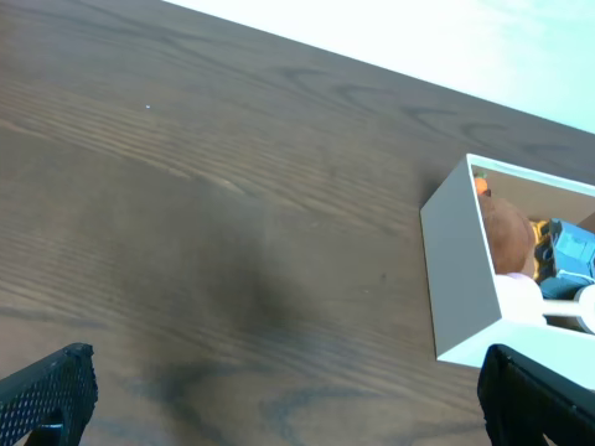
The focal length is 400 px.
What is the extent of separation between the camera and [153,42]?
56.7cm

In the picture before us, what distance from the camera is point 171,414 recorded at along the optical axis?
308 millimetres

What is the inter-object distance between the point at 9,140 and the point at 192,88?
224 mm

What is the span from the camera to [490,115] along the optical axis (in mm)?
671

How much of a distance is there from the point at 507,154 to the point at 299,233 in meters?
0.38

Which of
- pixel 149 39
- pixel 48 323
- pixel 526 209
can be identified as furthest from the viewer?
pixel 149 39

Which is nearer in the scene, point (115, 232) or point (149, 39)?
point (115, 232)

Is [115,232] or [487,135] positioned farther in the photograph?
[487,135]

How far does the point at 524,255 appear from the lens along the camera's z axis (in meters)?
0.38

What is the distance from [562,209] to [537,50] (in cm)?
29.7

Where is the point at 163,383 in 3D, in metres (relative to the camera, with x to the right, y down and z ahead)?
(-0.108, 0.129, 0.319)

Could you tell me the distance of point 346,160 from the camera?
1.719 feet

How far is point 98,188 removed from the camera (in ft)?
1.33

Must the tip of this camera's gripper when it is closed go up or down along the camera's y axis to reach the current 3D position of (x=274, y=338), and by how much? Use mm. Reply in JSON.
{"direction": "down", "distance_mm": 71}

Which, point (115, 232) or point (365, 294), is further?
point (365, 294)

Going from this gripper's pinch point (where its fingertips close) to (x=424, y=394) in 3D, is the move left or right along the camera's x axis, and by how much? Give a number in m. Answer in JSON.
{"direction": "right", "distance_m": 0.120}

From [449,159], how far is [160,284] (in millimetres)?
429

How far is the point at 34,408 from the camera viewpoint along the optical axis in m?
0.07

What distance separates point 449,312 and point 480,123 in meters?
0.39

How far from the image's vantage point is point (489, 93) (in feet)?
2.26

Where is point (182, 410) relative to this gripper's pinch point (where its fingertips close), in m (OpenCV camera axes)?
(-0.085, 0.114, 0.216)

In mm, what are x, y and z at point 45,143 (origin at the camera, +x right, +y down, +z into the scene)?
(-273, -87, 422)

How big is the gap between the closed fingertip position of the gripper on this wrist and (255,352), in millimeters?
271

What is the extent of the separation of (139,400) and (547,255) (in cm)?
41.3

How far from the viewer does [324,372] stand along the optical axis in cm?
35.8

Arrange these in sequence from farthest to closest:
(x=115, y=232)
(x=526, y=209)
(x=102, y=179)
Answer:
(x=526, y=209) → (x=102, y=179) → (x=115, y=232)

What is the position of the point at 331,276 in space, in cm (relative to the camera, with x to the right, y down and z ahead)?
(3.5, 5.6, 41.7)
